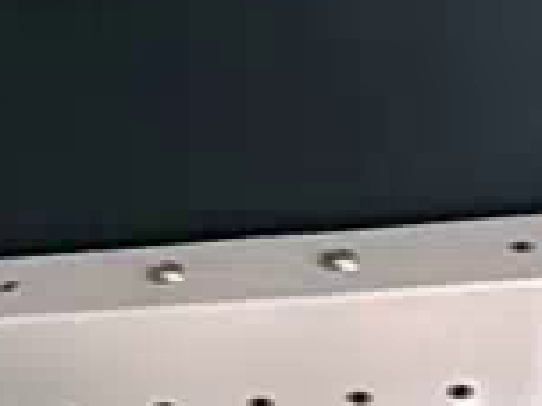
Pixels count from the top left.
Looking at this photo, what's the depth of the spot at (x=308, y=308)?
0.219m
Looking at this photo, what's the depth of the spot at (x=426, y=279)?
0.218m
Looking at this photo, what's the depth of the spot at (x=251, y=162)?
0.226m
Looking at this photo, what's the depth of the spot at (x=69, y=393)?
0.239m
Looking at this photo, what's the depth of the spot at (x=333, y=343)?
0.226m
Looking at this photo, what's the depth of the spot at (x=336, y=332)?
0.224m
